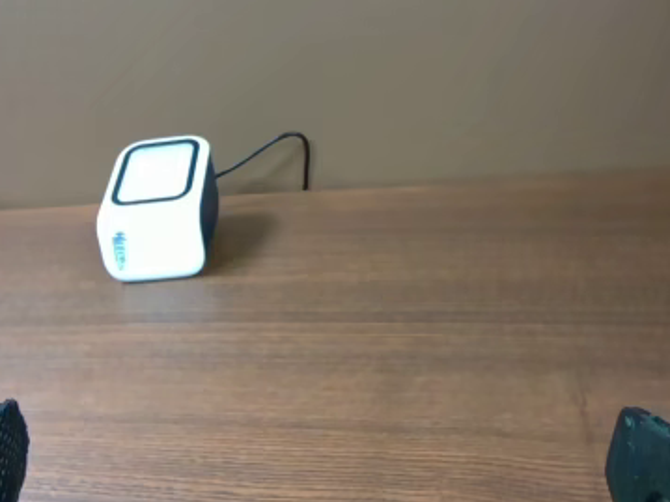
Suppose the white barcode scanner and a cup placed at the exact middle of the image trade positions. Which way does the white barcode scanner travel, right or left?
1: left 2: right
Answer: 2
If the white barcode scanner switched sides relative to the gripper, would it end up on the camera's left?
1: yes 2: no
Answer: 2
